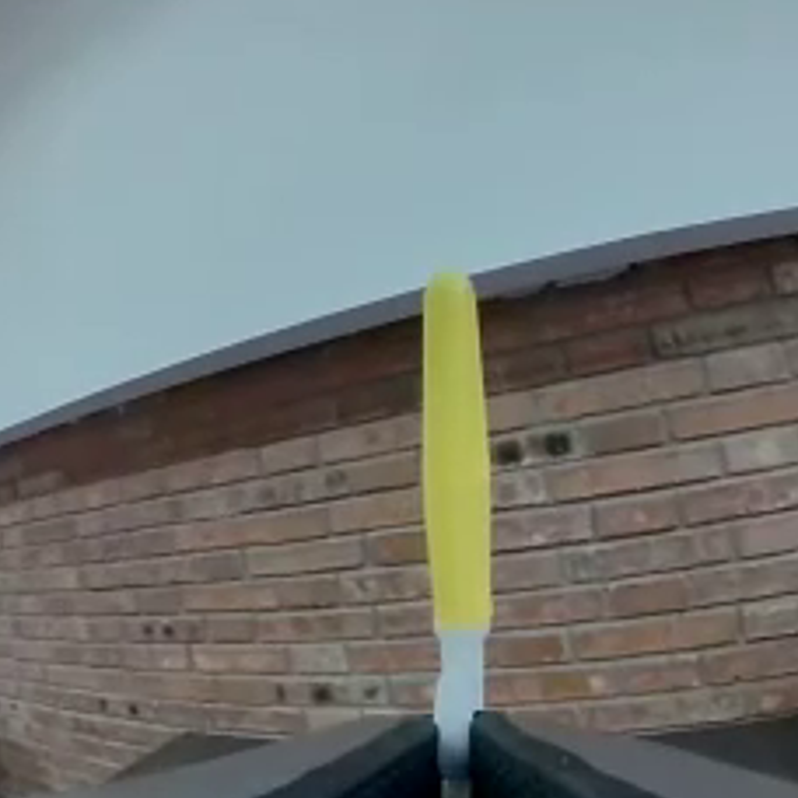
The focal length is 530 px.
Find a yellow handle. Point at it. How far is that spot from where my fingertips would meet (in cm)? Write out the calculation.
Where the fingertips would meet: pixel (439, 701), depth ≈ 10.7 cm
Yellow handle: pixel (456, 463), depth ≈ 11.9 cm
Ahead = object depth − fingertip depth = 11.9 − 10.7 = 1.2 cm
Right of the fingertips ≈ 0.4 cm
Down from the fingertips ≈ -5.1 cm
Straight-line distance = √(ahead² + right² + down²) = √(1.2² + 0.4² + (-5.1)²) = 5.3 cm
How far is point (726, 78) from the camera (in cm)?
54.7
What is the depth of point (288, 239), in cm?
70.0
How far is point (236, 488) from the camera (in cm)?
87.9
